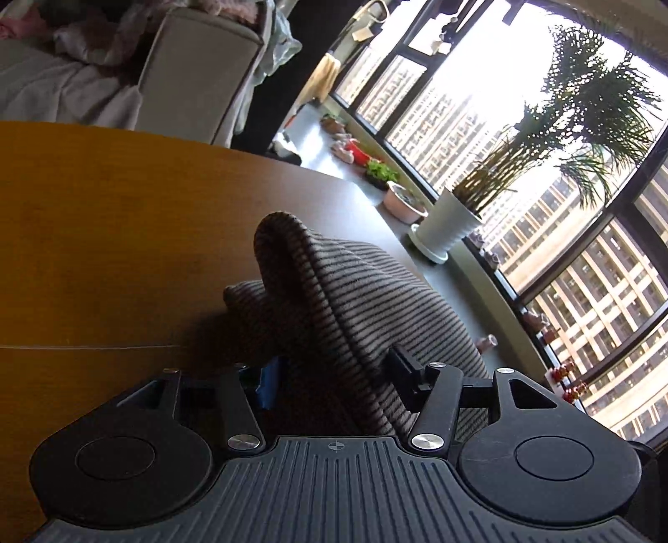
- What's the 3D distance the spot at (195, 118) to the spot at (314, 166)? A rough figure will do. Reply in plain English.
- The distance separating the spot at (195, 118) and the spot at (314, 166) is roughly 1.5 m.
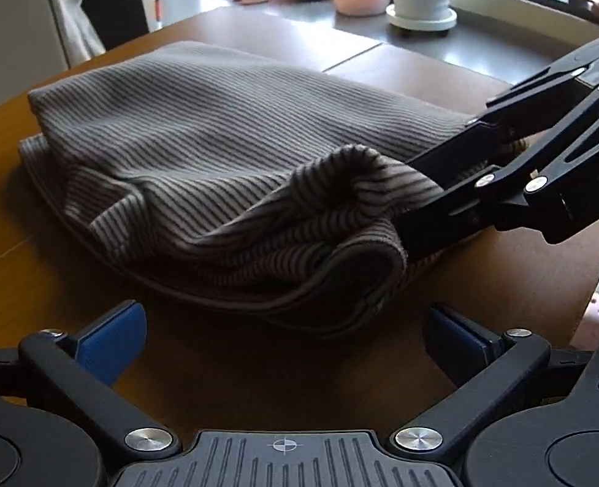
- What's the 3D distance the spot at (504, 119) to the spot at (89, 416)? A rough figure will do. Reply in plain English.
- The distance separating the spot at (504, 119) and the spot at (89, 416) is roughly 0.2 m.
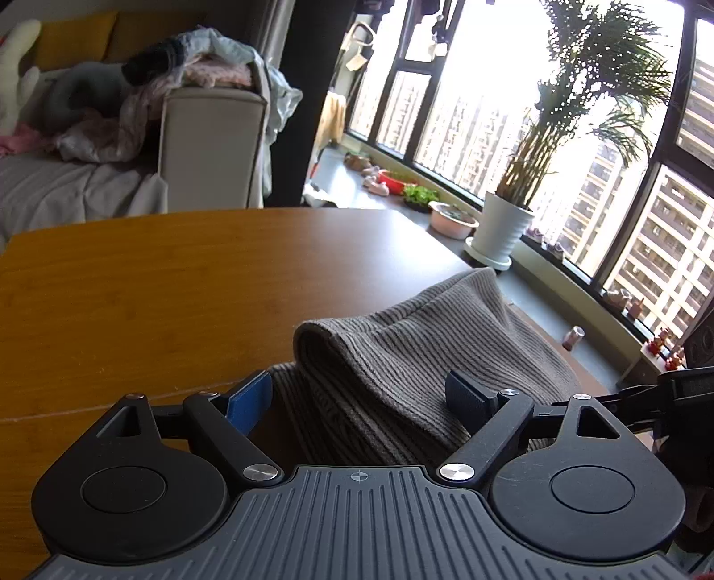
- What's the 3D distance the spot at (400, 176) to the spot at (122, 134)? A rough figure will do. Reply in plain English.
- The distance separating the spot at (400, 176) and the spot at (122, 134) is roughly 2.6 m.
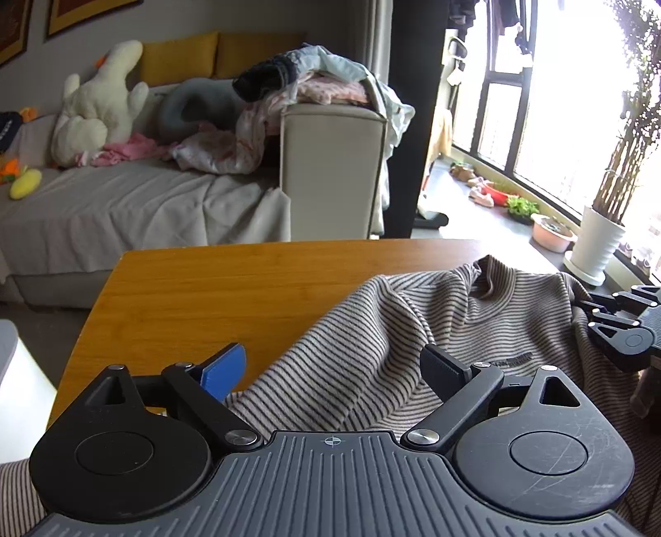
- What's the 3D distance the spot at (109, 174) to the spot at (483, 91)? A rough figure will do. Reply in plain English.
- The distance separating the spot at (109, 174) and the spot at (483, 91) is roughly 3.5 m.
